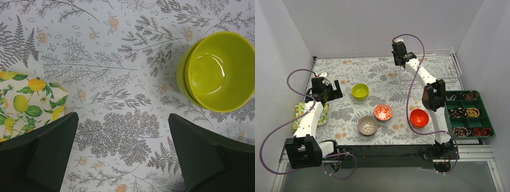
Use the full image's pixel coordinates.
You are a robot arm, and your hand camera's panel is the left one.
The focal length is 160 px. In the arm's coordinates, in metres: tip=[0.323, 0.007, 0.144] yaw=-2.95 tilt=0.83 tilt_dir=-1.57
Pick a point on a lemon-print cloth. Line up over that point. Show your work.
Lemon-print cloth: at (24, 96)
Where the gripper would land: (109, 102)
Error right in the image ~ -0.122 m
Error up in the image ~ 0.015 m
Image right, in the arm's axes = (cos(yaw), sin(yaw)) = (cos(-2.95), sin(-2.95)) = (-0.982, -0.190)
Image up, in the arm's axes = (-sin(yaw), cos(yaw)) = (0.190, -0.982)
Move = error right * image right + error up * image up = -0.122 * (-0.982, -0.190) + 0.015 * (0.190, -0.982) = (0.123, 0.008) m
Goal = tip + move = (0.323, 0.007) + (0.123, 0.008) = (0.446, 0.015) m
Length of the move = sqrt(0.123**2 + 0.008**2) = 0.123 m
Lined up before the move (within 0.02 m)? 0.123 >= 0.02, so no
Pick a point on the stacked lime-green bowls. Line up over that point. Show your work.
Stacked lime-green bowls: at (219, 72)
Where the gripper would land: (109, 102)
Error right in the image ~ 0.182 m
Error up in the image ~ 0.053 m
Image right, in the arm's axes = (cos(yaw), sin(yaw)) = (cos(-2.95), sin(-2.95)) = (-0.982, -0.190)
Image up, in the arm's axes = (-sin(yaw), cos(yaw)) = (0.190, -0.982)
Move = error right * image right + error up * image up = 0.182 * (-0.982, -0.190) + 0.053 * (0.190, -0.982) = (-0.169, -0.087) m
Goal = tip + move = (0.323, 0.007) + (-0.169, -0.087) = (0.154, -0.080) m
Length of the move = sqrt((-0.169)**2 + (-0.087)**2) = 0.190 m
Lined up before the move (within 0.02 m)? 0.190 >= 0.02, so no
